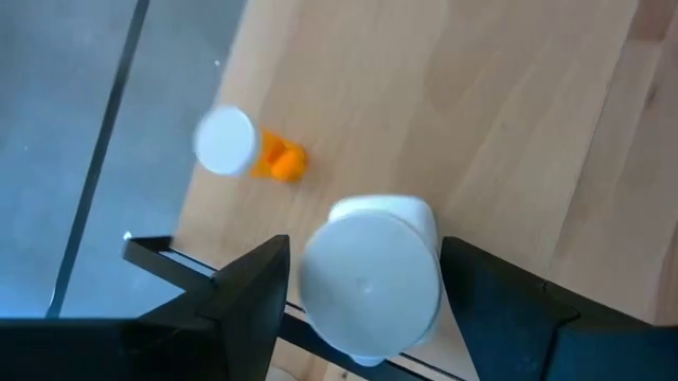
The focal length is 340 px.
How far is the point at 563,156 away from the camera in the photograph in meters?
0.153

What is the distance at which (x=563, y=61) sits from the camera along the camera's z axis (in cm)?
15.6

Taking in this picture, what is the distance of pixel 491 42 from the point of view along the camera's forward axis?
0.540 ft

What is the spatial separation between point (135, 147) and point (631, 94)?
4.383ft

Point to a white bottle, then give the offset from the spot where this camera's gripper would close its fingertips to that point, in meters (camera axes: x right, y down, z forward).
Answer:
(371, 279), offset (-0.002, 0.003, -0.021)

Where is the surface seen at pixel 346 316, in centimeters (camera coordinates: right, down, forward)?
(0.1, 3.2, 9.0)

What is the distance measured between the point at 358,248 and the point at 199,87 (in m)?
1.215

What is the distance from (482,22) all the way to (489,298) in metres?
0.143

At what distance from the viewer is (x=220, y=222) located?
0.654 feet

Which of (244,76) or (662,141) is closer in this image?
(244,76)

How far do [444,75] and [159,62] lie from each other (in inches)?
51.08

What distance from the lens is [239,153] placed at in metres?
0.132

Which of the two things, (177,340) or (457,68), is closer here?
(177,340)

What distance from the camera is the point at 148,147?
118.2 cm

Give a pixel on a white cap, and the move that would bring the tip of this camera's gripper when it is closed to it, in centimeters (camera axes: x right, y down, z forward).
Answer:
(242, 146), offset (-4.8, -3.7, 2.2)

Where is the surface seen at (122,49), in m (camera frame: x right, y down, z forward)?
(-0.801, -0.528, 1.240)

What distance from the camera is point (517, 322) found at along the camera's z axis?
0.226ft

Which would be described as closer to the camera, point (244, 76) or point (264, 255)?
point (264, 255)

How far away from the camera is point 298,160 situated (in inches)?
7.08
